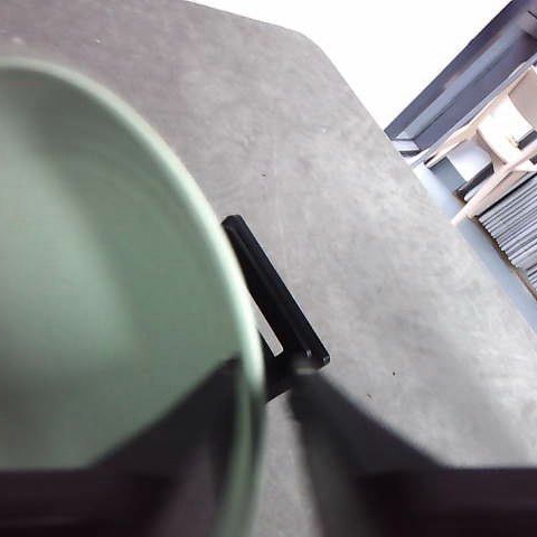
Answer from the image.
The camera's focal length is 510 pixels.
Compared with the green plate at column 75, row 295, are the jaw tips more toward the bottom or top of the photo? The jaw tips are closer to the bottom edge than the green plate at column 75, row 295.
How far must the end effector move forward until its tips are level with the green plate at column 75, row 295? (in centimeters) 2.8 centimetres more.
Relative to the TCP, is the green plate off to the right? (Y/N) N.
